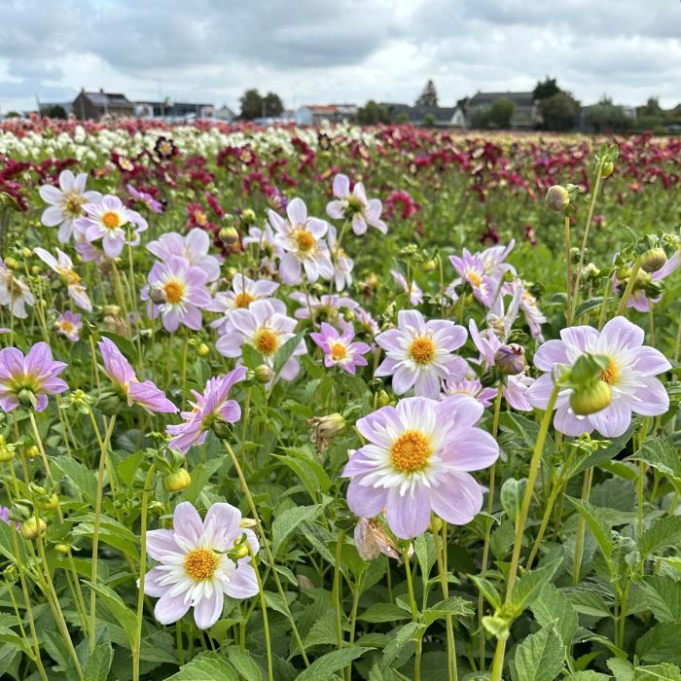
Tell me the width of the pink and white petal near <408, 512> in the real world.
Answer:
2.8 cm.
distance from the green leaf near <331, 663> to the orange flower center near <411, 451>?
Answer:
18.4 cm.
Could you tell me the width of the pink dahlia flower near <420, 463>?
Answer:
10.2 cm.
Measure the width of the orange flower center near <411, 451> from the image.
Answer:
2.5 cm.
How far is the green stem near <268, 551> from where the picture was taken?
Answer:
75.1 cm.
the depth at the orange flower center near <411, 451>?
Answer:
66.1 cm.
